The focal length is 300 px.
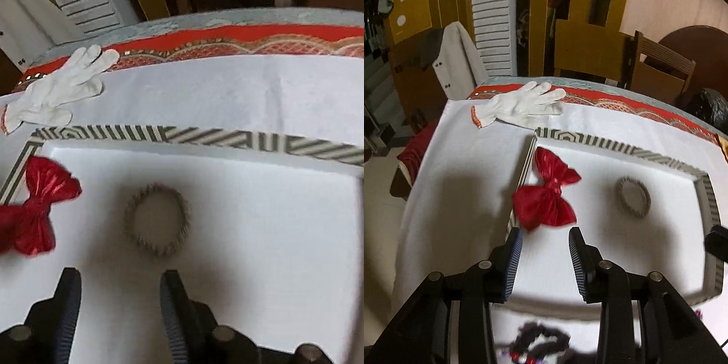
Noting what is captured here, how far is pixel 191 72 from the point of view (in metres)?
0.328

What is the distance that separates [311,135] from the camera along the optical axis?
9.71 inches

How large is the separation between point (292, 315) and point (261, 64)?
25.5 centimetres

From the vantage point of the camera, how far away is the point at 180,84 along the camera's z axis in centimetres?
31.9

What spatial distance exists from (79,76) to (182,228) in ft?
0.884

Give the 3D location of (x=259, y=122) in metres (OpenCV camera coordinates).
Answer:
(0.074, -0.055, 0.267)

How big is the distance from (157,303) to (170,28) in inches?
14.43

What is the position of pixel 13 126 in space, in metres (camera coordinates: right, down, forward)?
(-0.230, -0.082, 0.358)

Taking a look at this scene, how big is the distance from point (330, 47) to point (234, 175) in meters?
0.224

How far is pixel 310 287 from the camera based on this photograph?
18.1 centimetres

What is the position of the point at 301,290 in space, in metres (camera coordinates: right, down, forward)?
(0.085, 0.071, 0.182)

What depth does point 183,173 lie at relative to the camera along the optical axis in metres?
0.251

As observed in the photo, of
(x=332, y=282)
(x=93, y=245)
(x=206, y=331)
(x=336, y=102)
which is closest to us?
(x=206, y=331)

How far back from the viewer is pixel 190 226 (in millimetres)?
224

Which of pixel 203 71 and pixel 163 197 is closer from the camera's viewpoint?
pixel 163 197

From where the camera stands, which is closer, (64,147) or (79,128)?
(79,128)

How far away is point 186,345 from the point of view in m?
0.077

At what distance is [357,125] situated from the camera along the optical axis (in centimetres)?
24.2

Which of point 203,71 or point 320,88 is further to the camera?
point 203,71

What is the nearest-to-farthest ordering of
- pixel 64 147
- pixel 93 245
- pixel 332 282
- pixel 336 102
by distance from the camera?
pixel 332 282 → pixel 93 245 → pixel 336 102 → pixel 64 147

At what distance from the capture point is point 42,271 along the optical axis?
23.2 centimetres

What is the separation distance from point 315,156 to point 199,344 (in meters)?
0.176

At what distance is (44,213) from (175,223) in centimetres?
12.4
